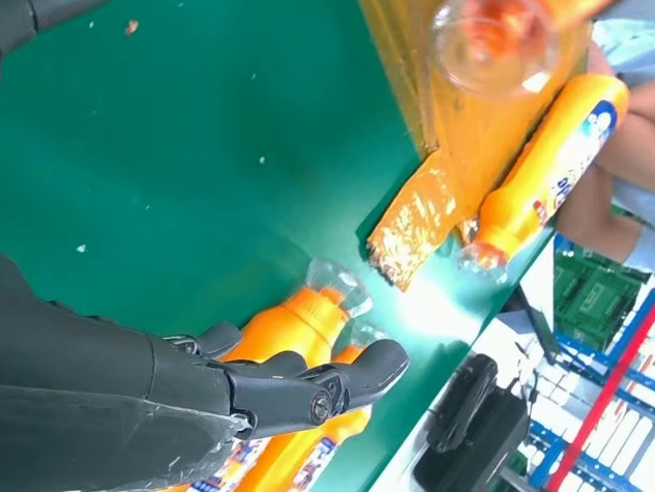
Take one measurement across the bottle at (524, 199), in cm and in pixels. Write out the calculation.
Real size: about 28.9 cm
Edge pixels: (475, 269), (612, 77)
Size in pixels = sqrt((612 - 475)^2 + (269 - 77)^2) = 236 px
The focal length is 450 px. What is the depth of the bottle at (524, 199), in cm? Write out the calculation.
Depth = focal length * real size / size in pixels = 450 * 28.9 / 236 = 55.1 cm
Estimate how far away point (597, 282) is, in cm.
233.4
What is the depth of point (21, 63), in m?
0.207
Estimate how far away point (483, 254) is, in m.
0.542
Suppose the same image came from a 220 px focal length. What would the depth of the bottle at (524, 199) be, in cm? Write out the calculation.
Depth = focal length * real size / size in pixels = 220 * 28.9 / 236 = 26.9 cm
